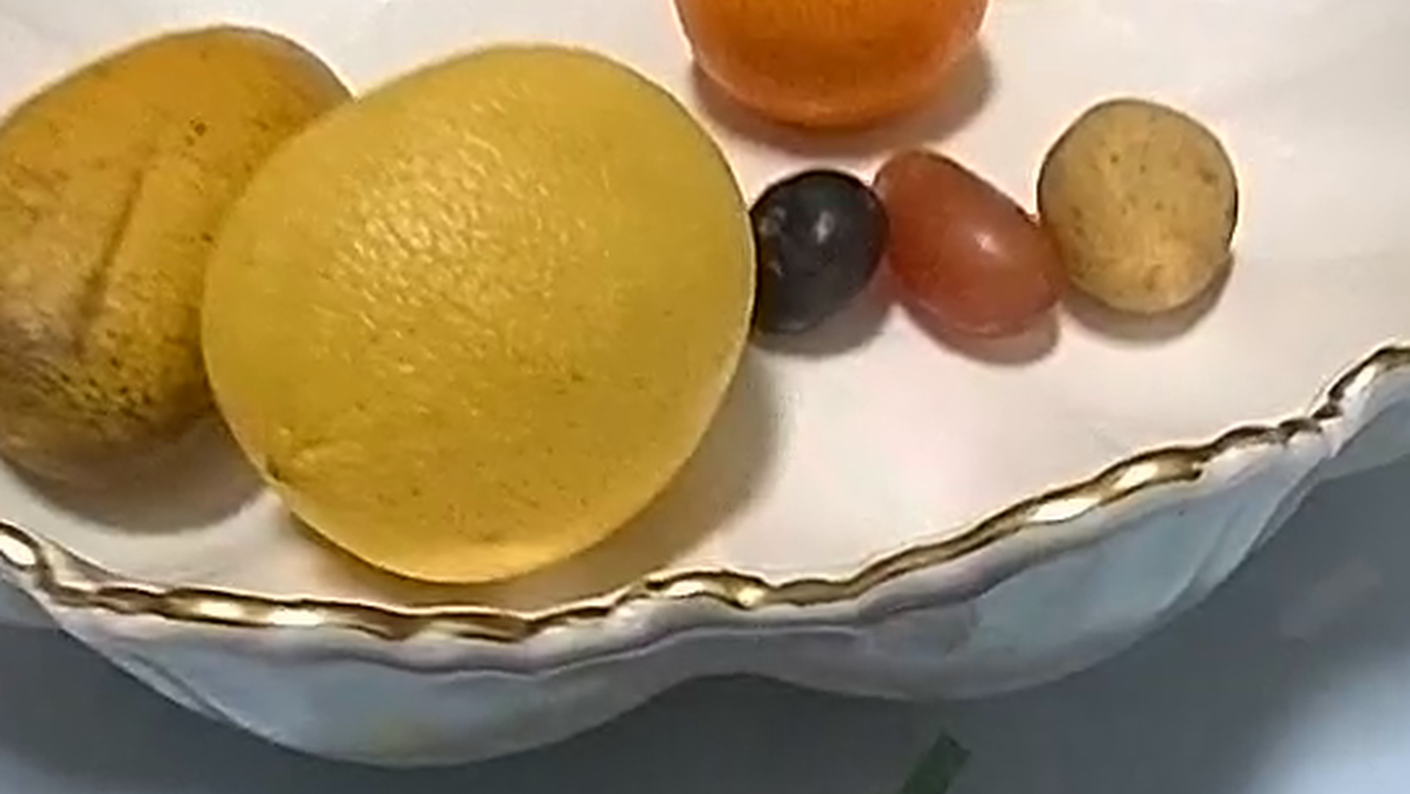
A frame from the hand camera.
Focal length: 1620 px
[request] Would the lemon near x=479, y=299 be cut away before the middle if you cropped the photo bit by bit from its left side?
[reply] yes
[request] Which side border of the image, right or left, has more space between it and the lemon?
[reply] right
